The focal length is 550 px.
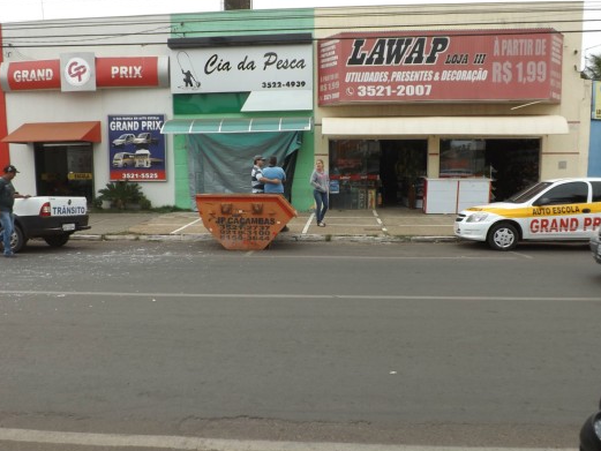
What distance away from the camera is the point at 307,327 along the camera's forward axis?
568 cm

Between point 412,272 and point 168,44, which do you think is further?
point 168,44

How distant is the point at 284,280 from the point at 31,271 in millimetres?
4276

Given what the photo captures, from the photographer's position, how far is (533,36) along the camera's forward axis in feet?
54.7

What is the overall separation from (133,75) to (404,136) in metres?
8.97

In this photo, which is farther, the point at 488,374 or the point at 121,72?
the point at 121,72

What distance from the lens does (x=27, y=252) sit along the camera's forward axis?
37.2 feet

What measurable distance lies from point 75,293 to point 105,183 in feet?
40.4

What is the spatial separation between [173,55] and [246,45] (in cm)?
244

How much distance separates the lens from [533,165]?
1847cm

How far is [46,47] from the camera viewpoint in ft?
60.4

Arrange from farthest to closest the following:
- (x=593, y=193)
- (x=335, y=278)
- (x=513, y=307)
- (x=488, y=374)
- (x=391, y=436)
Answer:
(x=593, y=193), (x=335, y=278), (x=513, y=307), (x=488, y=374), (x=391, y=436)

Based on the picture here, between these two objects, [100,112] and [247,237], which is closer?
[247,237]

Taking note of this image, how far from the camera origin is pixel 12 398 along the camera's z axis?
12.9ft

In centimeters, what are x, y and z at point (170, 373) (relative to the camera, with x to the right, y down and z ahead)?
(-106, 120, 441)

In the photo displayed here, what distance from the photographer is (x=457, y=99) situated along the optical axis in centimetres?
1693

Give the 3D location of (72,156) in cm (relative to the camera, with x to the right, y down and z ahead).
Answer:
(-811, -246, 1919)

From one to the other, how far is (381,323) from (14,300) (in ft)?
15.1

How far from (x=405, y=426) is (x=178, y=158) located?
1584 centimetres

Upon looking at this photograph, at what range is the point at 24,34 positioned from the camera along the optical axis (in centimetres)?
1842

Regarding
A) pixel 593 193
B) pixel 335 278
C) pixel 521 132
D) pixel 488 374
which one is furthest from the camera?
pixel 521 132

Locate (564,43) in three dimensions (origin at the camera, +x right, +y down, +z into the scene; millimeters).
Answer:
(8164, -5638, 17434)

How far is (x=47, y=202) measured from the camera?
11.2 metres
